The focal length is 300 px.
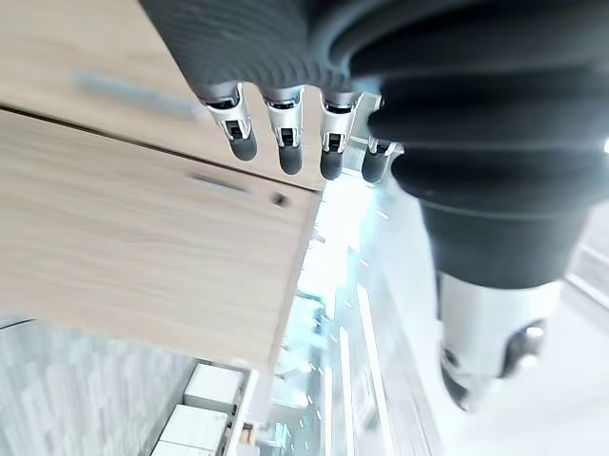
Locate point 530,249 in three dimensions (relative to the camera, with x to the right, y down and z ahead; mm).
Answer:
(76, 2, 104)

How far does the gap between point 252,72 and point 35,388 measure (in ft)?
5.466

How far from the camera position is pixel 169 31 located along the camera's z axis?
0.093 m

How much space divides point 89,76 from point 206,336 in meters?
0.503

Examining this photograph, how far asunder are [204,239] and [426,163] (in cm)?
51.5

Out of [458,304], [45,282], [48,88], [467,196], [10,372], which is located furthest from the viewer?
[10,372]

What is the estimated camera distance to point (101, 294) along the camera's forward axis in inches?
23.37

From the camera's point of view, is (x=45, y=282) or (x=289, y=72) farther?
(x=45, y=282)

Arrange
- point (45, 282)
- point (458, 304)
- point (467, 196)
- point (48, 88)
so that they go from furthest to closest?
point (45, 282) → point (48, 88) → point (458, 304) → point (467, 196)

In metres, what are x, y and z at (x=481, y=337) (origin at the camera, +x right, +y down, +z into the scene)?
(0.082, 0.045, 0.144)

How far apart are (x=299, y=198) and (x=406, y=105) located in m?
0.457

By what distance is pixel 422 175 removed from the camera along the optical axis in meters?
0.092

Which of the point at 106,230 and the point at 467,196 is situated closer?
the point at 467,196

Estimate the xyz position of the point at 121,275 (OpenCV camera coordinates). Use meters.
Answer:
(-0.369, 0.061, 0.578)

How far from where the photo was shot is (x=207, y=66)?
10.6 cm

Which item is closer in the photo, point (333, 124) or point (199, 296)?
point (333, 124)

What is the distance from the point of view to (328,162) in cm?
19.0

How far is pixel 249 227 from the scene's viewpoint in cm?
53.8

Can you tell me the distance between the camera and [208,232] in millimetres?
543

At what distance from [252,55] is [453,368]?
181mm

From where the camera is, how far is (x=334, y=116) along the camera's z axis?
15.0cm

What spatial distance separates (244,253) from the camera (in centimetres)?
55.6

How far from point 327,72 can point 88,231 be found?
62.4 cm
